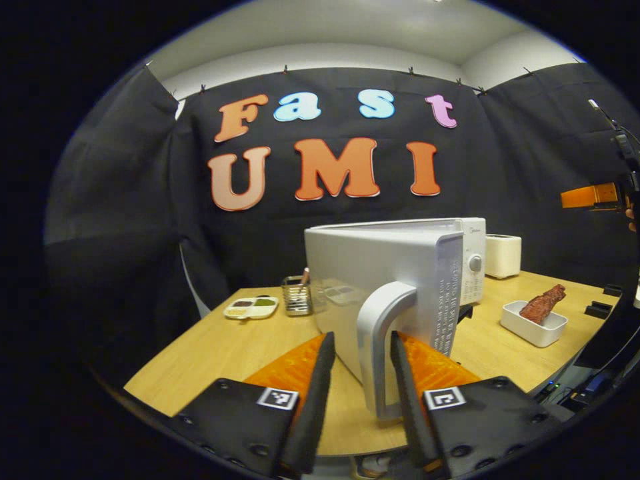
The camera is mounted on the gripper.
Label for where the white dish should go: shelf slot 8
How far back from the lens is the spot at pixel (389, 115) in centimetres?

It's roughly 89.2 cm from the lens.

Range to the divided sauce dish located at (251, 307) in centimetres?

Looks like 61.1 cm.

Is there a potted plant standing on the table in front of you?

No, I don't see a potted plant on the table.

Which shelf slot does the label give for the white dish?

Shelf slot 8

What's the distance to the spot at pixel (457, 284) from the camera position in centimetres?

Maybe 11.5 cm.

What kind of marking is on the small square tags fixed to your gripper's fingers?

The tags have black-and-white square marker patterns on them.

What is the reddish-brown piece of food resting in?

The reddish-brown piece of food is resting in a white rectangular dish.

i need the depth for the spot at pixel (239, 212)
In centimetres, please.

Approximately 94.7 cm.

